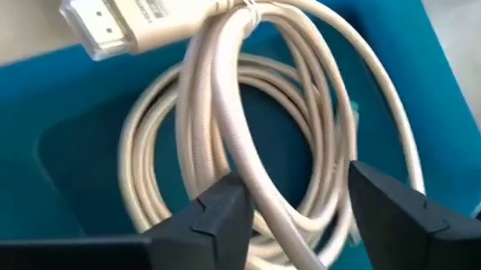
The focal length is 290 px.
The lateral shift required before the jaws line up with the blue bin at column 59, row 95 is 12.5 centimetres left.
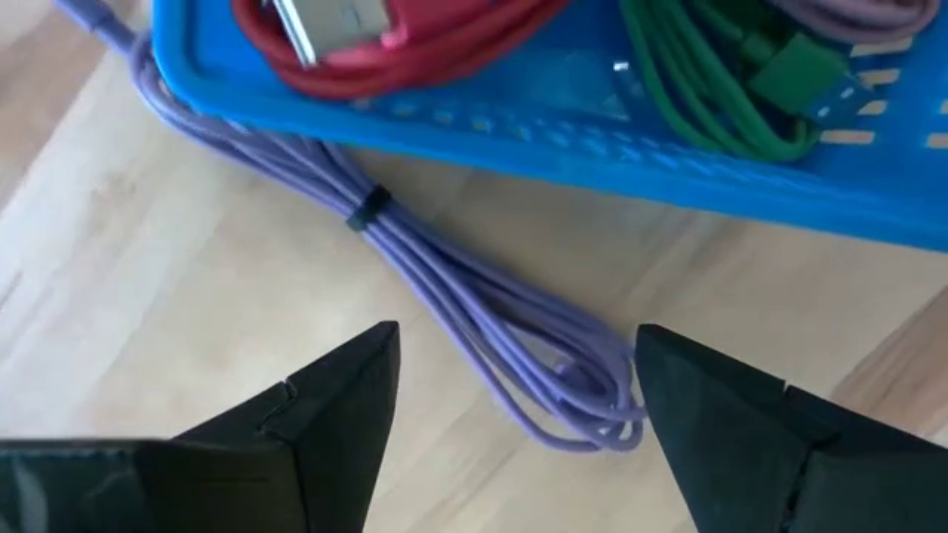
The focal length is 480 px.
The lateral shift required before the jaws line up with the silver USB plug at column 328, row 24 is 3.2 centimetres left.
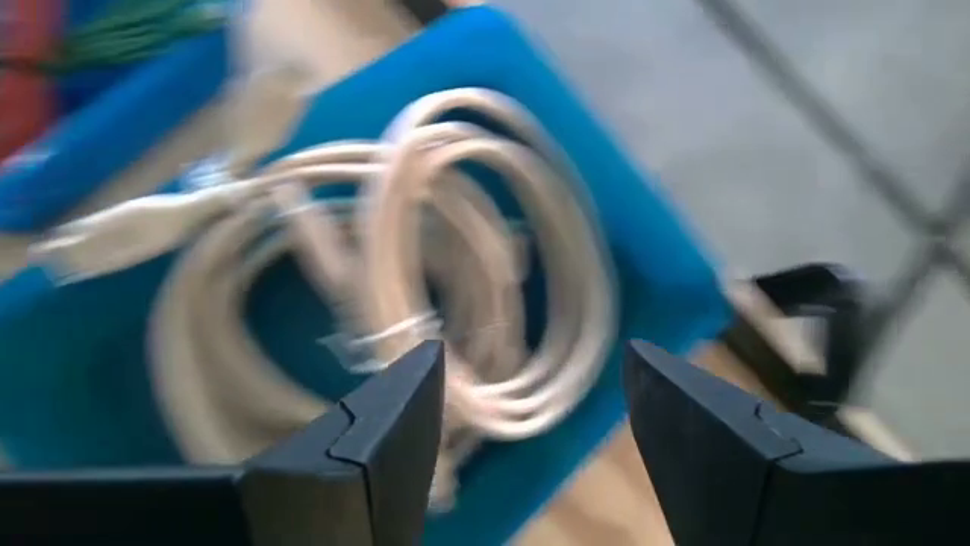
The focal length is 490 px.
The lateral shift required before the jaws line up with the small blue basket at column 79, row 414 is 17.8 centimetres left.
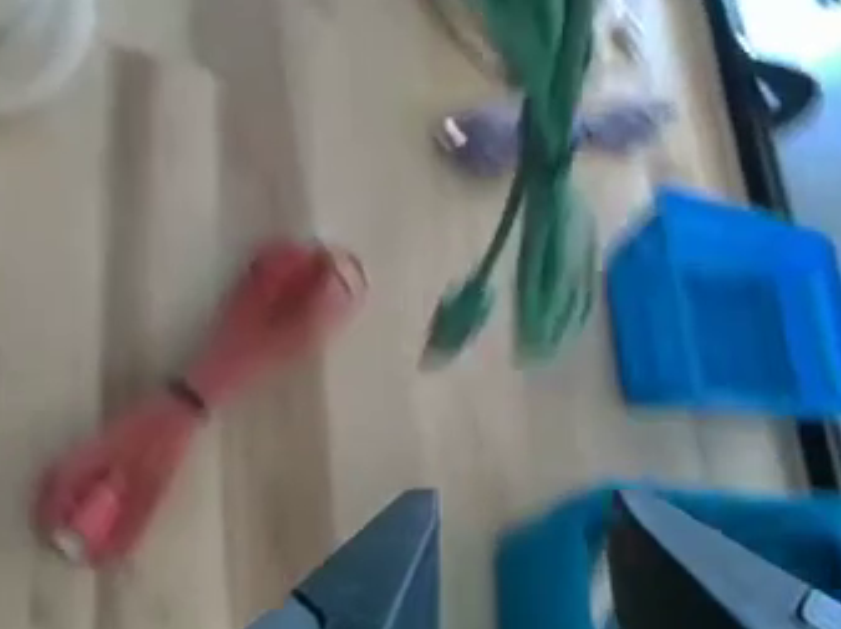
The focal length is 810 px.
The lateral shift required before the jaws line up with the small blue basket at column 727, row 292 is 15.1 centimetres right.
